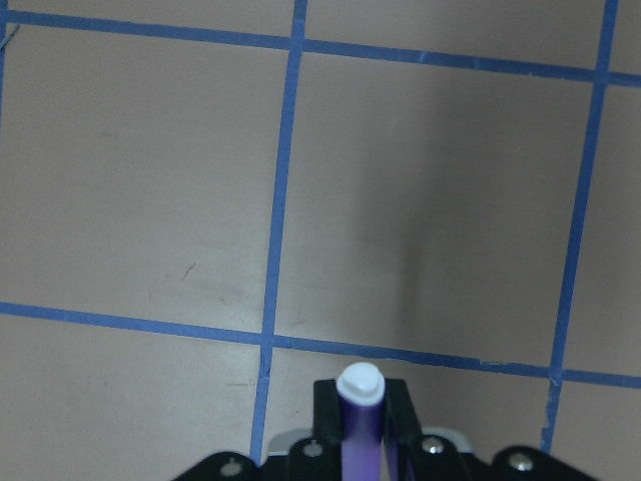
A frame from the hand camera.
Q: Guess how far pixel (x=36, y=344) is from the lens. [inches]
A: 16
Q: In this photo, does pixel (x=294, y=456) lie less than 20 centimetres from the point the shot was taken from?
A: Yes
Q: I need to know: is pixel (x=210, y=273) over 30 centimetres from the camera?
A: Yes
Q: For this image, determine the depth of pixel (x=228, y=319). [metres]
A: 0.39
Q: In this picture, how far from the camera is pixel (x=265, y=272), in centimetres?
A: 38
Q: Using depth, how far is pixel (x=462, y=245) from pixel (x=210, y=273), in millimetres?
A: 208
